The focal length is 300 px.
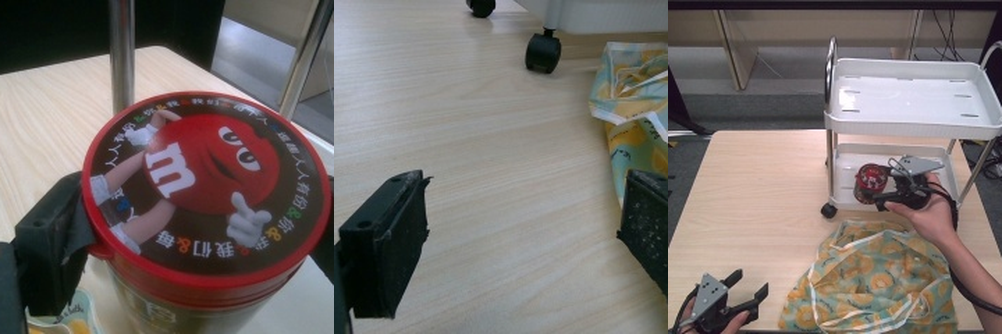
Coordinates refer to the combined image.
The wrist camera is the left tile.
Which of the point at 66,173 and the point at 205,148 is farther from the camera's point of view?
the point at 66,173

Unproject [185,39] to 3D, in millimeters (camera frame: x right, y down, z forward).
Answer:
(75, -509, 1205)

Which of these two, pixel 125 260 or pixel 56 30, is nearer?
pixel 125 260

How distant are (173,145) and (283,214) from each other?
3.4 centimetres

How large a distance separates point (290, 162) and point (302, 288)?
0.597 ft

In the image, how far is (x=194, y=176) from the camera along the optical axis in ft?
0.263

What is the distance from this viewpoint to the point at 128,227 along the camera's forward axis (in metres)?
0.071

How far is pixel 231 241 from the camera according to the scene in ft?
0.228

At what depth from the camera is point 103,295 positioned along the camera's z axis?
226mm

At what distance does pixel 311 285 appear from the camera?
0.748 feet

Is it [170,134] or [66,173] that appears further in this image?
[66,173]

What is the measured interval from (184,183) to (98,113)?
367 millimetres

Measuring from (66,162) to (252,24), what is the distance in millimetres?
1683

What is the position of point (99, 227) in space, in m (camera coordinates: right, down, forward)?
(-0.016, 0.014, 0.071)

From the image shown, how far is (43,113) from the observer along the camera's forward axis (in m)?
0.414

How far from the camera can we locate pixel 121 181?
0.079 metres

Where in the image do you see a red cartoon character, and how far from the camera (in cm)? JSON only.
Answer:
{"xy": [208, 173], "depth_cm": 8.1}

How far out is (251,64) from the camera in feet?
6.871
